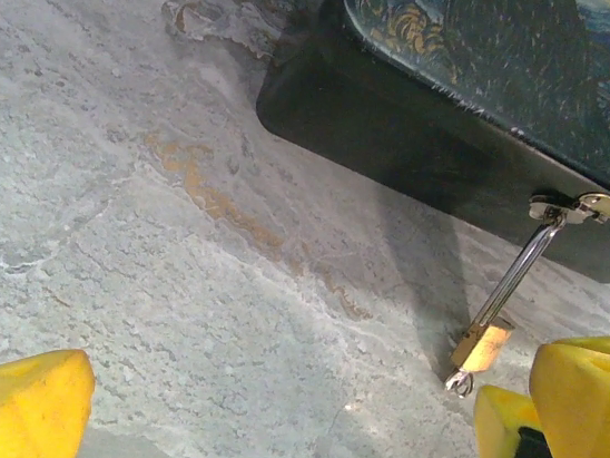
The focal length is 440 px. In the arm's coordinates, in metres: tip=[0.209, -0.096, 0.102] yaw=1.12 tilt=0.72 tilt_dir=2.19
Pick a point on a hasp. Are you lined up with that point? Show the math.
Hasp: at (586, 207)
Going straight down, the gripper lands at: (220, 331)
Gap right in the picture ≈ 0.116 m
Gap up in the picture ≈ 0.045 m
Picture right, in the arm's axes = (cos(yaw), sin(yaw)) = (cos(1.12), sin(1.12)) = (0.436, 0.900)
Picture up, in the arm's axes = (-sin(yaw), cos(yaw)) = (-0.900, 0.436)
Move = gap right × picture right + gap up × picture up = 0.116 × (0.436, 0.900) + 0.045 × (-0.900, 0.436) = (0.010, 0.124) m
New position = tip + move = (0.209, -0.096) + (0.010, 0.124) = (0.219, 0.028) m
Length of the move = √(0.010² + 0.124²) = 0.124 m
Lined up (within 0.02 m)? 0.124 ≥ 0.02, so no
